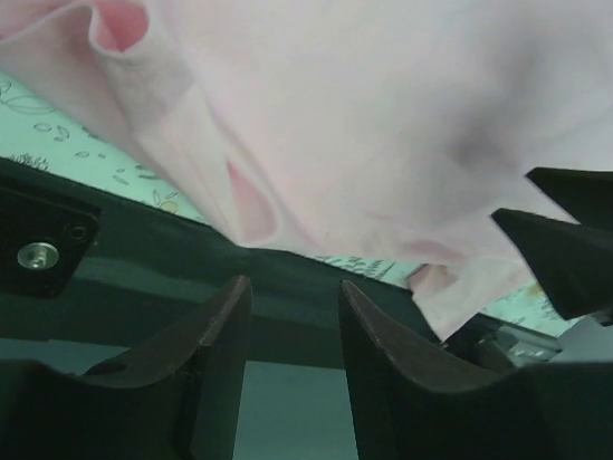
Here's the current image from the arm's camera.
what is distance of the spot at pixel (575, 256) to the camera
About 10.1 inches

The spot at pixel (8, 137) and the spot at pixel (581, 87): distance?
About 14.8 inches

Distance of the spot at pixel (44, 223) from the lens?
About 8.9 inches

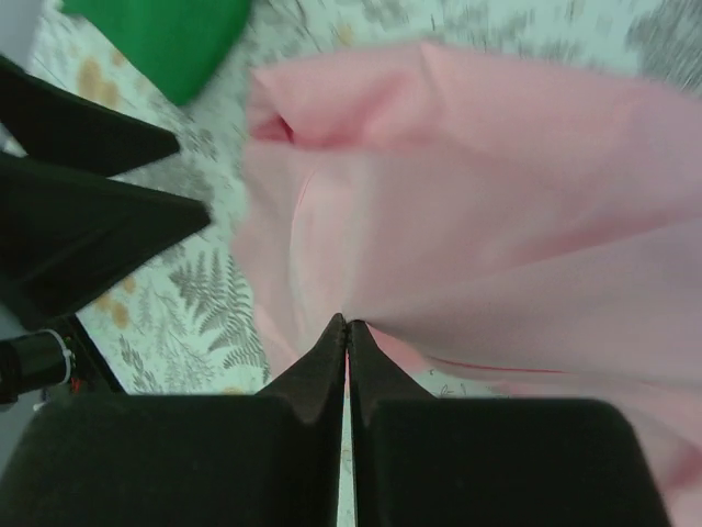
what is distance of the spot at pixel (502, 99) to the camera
About 8.2 inches

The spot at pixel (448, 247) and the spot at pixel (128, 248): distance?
About 5.8 inches

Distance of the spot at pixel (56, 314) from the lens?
About 6.8 inches

